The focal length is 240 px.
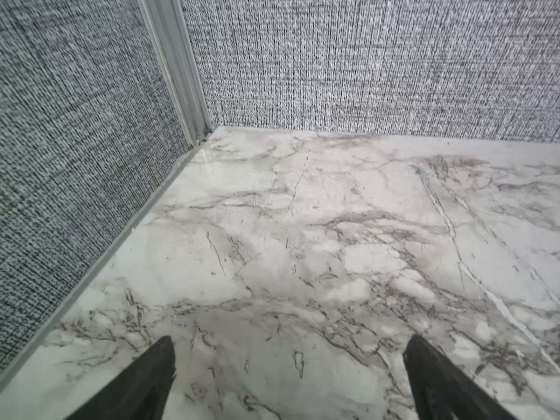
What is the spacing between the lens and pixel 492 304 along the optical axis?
0.189m

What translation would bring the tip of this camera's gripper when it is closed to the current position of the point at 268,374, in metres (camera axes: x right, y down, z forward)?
(-0.010, 0.058, 0.075)

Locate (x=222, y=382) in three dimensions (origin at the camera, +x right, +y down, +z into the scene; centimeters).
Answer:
(-4.1, 11.5, 16.7)

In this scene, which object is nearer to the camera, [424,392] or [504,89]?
[424,392]

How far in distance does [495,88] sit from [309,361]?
460 mm

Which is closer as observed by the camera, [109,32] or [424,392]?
[424,392]

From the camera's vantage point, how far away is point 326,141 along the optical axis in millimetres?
386

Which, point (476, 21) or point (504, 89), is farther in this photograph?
point (504, 89)

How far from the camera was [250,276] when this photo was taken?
22.4cm

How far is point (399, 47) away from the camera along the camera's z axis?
14.03 inches

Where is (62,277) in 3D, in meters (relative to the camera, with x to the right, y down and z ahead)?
(-0.251, 0.074, 0.279)

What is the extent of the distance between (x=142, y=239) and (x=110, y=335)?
96mm

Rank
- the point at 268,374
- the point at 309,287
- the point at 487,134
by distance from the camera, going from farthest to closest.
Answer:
the point at 487,134 > the point at 309,287 > the point at 268,374

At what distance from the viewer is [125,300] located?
0.216 meters

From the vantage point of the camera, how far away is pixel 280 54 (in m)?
0.395

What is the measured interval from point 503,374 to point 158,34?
554 mm

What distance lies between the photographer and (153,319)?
0.665ft

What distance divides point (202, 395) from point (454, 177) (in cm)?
35.7

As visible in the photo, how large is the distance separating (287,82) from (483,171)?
326 mm

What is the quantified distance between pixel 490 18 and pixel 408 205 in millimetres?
279

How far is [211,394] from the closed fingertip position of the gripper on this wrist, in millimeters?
109

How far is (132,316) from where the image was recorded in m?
0.205

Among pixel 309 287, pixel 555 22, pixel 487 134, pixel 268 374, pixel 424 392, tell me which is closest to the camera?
pixel 424 392

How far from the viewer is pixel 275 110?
1.472 ft

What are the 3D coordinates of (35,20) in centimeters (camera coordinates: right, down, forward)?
(-23.8, -17.2, 24.3)

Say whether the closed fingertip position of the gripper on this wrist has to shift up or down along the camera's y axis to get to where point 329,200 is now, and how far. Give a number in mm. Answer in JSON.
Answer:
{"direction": "up", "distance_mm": 64}

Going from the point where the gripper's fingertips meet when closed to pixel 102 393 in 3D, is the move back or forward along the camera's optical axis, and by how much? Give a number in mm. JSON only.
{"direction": "back", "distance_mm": 28}
